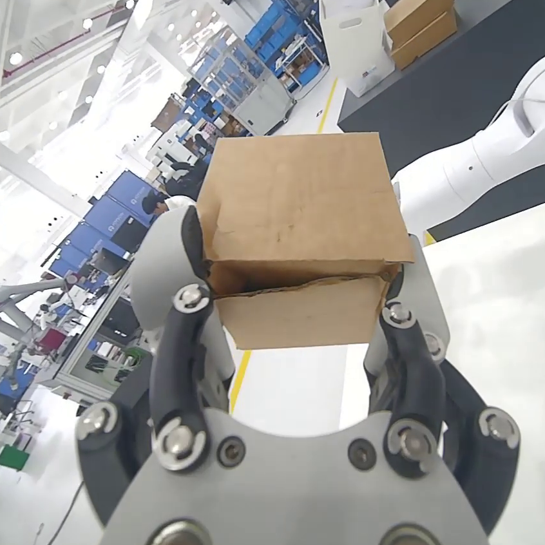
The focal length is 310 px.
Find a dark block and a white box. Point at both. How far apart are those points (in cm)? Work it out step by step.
Dark block: pixel (425, 107), depth: about 109.3 cm
White box: pixel (356, 41), depth: about 106.7 cm
Offset across the image: about 33.7 cm
Depth offset = 109.3 - 106.7 = 2.6 cm
Total distance = sqrt(offset across the image^2 + depth offset^2) = sqrt(33.7^2 + 2.6^2) = 33.8 cm
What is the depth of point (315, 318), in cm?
12.6
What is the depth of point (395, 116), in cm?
114.6
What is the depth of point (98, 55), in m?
7.132
